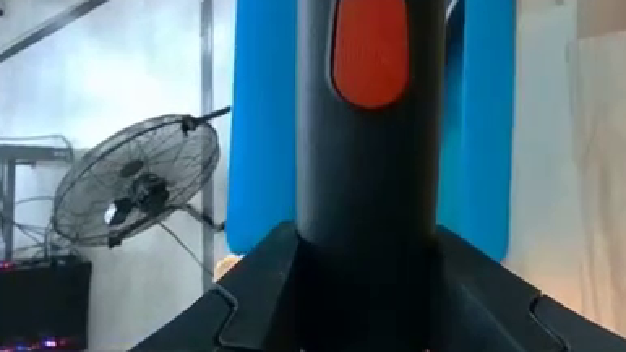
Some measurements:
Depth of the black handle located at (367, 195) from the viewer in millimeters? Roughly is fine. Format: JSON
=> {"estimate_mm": 88}
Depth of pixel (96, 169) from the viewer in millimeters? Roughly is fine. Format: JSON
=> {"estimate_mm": 1591}
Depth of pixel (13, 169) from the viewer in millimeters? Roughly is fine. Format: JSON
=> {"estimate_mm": 2987}
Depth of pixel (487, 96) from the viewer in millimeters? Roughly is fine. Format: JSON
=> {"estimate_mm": 269}
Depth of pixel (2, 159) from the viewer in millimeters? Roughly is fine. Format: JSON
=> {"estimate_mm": 2781}
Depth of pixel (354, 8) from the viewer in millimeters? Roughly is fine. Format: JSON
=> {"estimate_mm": 85}
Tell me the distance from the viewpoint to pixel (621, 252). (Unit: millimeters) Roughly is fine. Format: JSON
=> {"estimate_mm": 263}
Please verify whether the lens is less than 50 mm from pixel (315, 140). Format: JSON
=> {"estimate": false}
